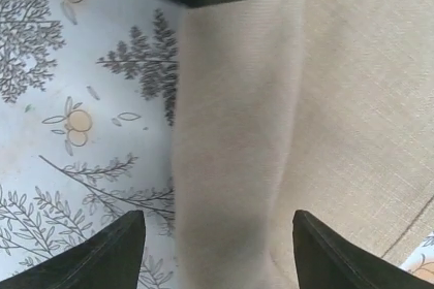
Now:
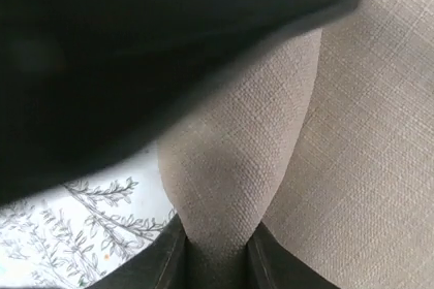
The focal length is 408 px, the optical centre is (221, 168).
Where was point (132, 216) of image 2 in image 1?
[132, 188]
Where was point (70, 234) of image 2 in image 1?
[68, 215]
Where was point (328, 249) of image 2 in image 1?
[302, 192]
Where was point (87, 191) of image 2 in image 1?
[85, 171]
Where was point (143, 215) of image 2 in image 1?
[143, 186]
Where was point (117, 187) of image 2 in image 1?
[117, 163]
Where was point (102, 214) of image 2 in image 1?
[102, 190]
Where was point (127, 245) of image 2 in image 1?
hidden
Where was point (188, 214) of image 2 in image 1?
moved
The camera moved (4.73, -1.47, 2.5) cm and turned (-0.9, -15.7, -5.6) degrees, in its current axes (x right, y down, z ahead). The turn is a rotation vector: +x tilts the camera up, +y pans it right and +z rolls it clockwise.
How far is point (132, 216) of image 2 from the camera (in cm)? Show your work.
Match in image 1: (132, 188)
Lens distortion: small
Without the rotation = (132, 188) rotated by (0.9, 15.7, 5.6) degrees = (244, 178)
Shift in x = 244 - 132 = 112 px
Pixels from centre = 244 - 221 = 23 px
Depth = (focal length × move right - pixels from centre × move ahead) / shift = (408 × 4.73 - 23 × 2.5) / 112 = (1929.84 - 57.5) / 112 = 1872.34 / 112 = 16.7 cm
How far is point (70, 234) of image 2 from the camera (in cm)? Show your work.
Match in image 1: (68, 215)
Lens distortion: small
Without the rotation = (68, 215) rotated by (0.9, 15.7, 5.6) degrees = (183, 197)
Shift in x = 183 - 70 = 113 px
Pixels from centre = 183 - 221 = -38 px
Depth = (focal length × move right - pixels from centre × move ahead) / shift = (408 × 4.73 - (-38) × 2.5) / 113 = (1929.84 - (-95)) / 113 = 2024.84 / 113 = 17.9 cm
